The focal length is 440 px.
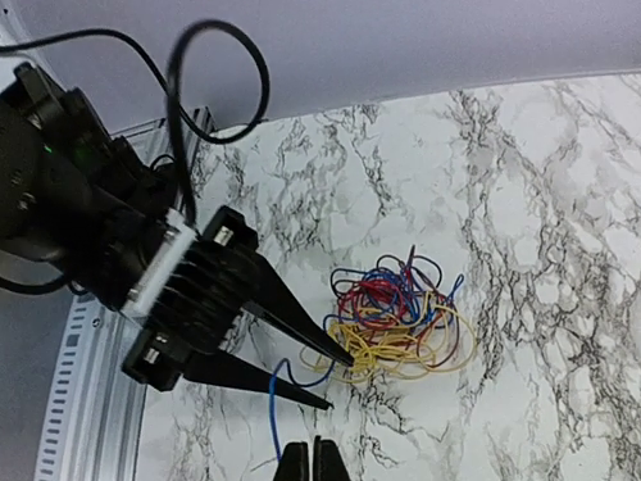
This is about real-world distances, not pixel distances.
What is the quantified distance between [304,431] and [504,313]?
0.188 m

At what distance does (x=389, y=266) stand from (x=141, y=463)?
283 mm

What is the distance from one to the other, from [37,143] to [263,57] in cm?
44.6

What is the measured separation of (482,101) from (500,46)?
0.362 ft

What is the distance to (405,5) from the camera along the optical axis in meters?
0.489

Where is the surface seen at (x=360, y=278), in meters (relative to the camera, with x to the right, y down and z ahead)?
(0.036, 0.034, 0.392)

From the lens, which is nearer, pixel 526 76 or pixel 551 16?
pixel 551 16

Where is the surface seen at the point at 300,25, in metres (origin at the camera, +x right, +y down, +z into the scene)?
(-0.024, -0.271, 0.513)

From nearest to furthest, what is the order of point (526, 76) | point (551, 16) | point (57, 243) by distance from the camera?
point (57, 243) → point (551, 16) → point (526, 76)

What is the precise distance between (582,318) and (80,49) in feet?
2.237

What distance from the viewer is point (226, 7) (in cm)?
48.9

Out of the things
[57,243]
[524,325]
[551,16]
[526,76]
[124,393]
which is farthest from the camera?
[526,76]

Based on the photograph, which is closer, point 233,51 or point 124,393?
point 124,393

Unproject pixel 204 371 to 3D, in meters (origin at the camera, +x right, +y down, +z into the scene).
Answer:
(-0.055, 0.062, 0.200)

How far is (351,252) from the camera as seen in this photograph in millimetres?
414

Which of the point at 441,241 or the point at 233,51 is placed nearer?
the point at 441,241

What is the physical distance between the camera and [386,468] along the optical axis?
0.293 metres

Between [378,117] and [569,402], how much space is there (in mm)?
378

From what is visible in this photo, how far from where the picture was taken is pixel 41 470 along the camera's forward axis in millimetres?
341

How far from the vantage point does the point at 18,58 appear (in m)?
0.222

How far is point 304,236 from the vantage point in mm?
439

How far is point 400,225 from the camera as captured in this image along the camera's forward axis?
0.420 meters

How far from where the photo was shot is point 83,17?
1.571 feet
